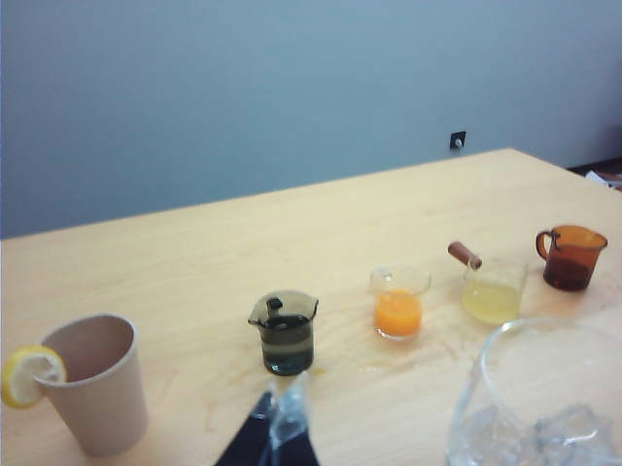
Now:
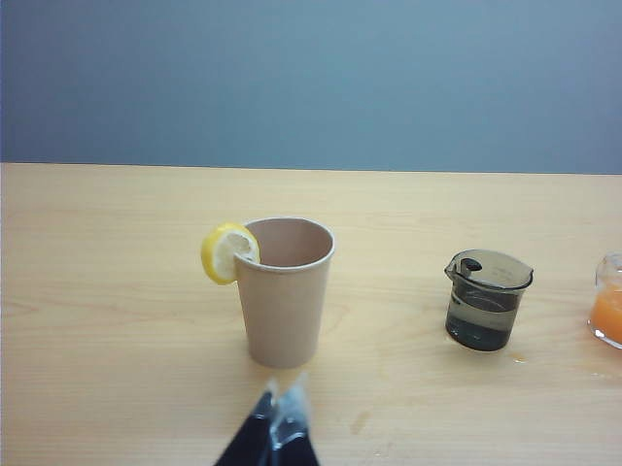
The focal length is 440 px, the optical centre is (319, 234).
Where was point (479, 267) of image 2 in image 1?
[280, 304]
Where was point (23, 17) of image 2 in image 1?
out of view
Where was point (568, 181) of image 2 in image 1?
[363, 182]
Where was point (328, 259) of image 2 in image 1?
[130, 354]
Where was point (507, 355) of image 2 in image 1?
[313, 373]
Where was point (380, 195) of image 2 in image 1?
[202, 233]
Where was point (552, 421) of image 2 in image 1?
[345, 423]
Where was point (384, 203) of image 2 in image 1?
[206, 242]
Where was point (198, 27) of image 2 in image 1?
out of view
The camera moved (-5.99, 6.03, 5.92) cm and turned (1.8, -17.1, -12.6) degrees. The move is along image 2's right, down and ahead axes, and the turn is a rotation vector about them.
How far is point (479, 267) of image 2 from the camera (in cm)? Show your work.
Match in image 1: (280, 304)
Lens distortion: small
Corrected for the turn = (280, 304) rotated by (-1.8, 17.1, 12.6) degrees = (395, 323)
Parallax in x = 395 − 479 = -84 px
Pixels from centre = 395 − 319 = 76 px
Depth = (focal length × move right − pixels from centre × move ahead) ÷ parallax = (440 × (-5.99) − 76 × 5.92) ÷ (-84) = (-2635.6 − 449.92) ÷ (-84) = -3085.52 ÷ (-84) = 36.7 cm
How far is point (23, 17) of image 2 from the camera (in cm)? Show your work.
Match in image 1: out of view, so can't triangulate
Depth ≈ 61.4 cm
